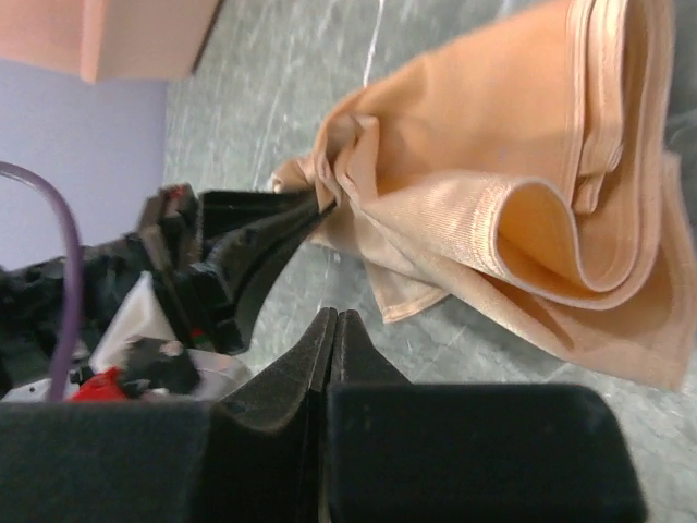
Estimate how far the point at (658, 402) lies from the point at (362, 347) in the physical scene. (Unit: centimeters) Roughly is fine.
11 centimeters
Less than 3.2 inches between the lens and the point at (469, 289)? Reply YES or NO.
NO
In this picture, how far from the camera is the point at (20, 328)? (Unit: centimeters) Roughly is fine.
21 centimeters
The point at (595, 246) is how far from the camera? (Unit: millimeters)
144 millimeters
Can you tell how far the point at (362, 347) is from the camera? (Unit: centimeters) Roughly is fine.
11 centimeters
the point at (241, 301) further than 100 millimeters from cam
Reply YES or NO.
YES
